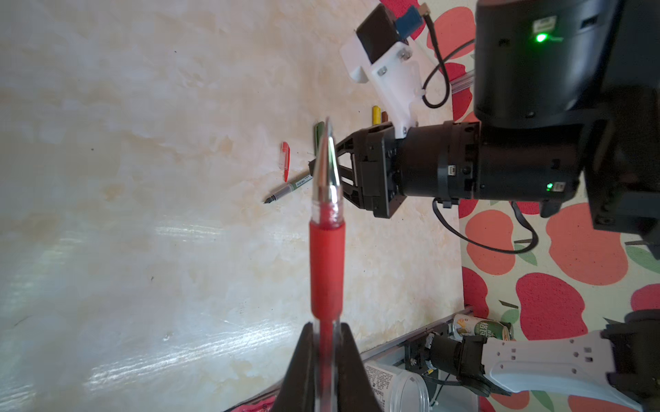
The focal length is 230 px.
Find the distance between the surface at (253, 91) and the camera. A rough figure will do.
Maybe 31 centimetres.
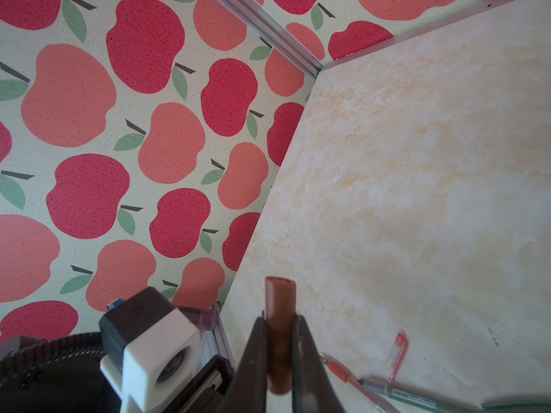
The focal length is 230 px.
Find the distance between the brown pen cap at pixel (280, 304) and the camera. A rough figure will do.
Maybe 9 centimetres.
